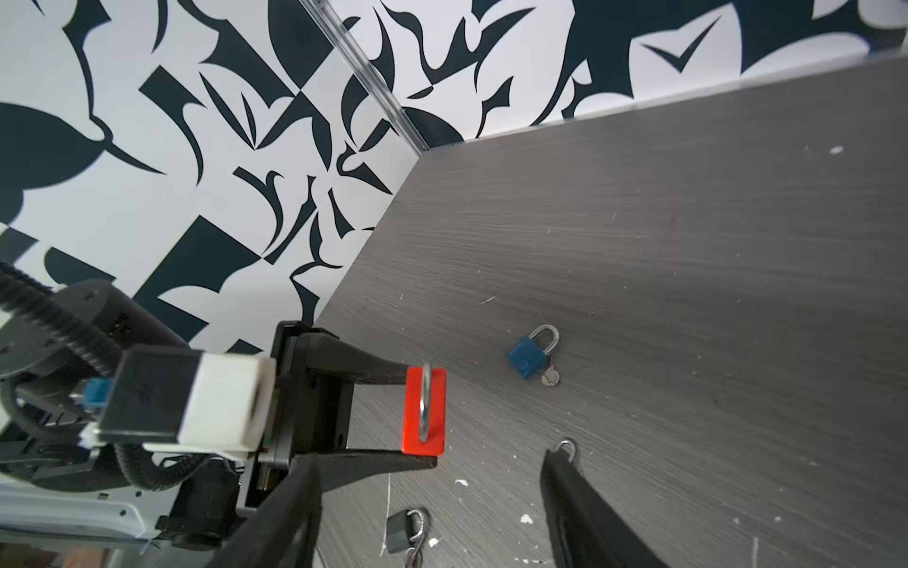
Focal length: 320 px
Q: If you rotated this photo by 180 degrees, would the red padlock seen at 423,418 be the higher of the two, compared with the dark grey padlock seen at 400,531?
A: no
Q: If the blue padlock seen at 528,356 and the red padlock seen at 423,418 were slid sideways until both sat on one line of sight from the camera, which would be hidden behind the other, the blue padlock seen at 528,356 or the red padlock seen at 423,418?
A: the blue padlock
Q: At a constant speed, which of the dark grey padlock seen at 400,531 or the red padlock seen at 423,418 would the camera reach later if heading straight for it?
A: the dark grey padlock
